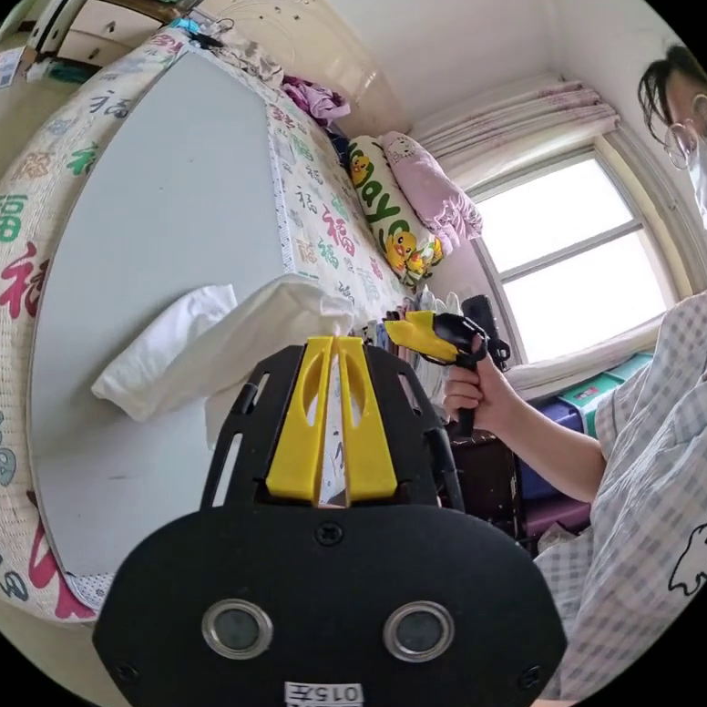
Q1. Say the depth of the spot at (x=401, y=197). Roughly is fine.
A1. Approximately 47 in.

Q2. i need the depth for the spot at (x=320, y=251)
Roughly is fine.
A2. Approximately 29 in.

Q3. i need the depth for the spot at (x=360, y=183)
Roughly is fine.
A3. Approximately 51 in.

Q4. Note to self: check how much farther the spot at (x=443, y=268) is from the camera than the spot at (x=134, y=249). Roughly is fine.
A4. Approximately 58 in.

Q5. Next: depth of the spot at (x=122, y=296) minus depth of the spot at (x=393, y=428). Roughly is fine.
A5. Approximately 6 in.

